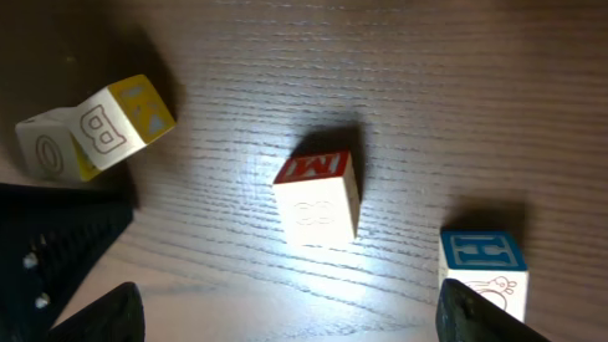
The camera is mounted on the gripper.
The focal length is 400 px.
**Question:** Does the spot at pixel (20, 269) sit beyond the 7 centimeters mark from the camera?
**Answer:** yep

**Question:** How far into the scene is the spot at pixel (474, 178), counting from the camera?
**Answer:** 18.0 centimeters

**Question:** Tell me how far it is between the spot at pixel (297, 73) and the spot at pixel (463, 117).
**Answer:** 7.2 centimeters

**Question:** Need depth of the spot at pixel (542, 266) from the camera.
**Answer:** 19.1 centimeters

**Question:** the depth at the spot at pixel (461, 245)?
**Answer:** 18.1 centimeters

**Question:** How far is the spot at pixel (297, 73) from where the picture was taken?
**Answer:** 17.7 centimeters

**Question:** Using depth, how far is the spot at pixel (474, 178) from the spot at pixel (542, 266)?
**Answer:** 5.5 centimeters

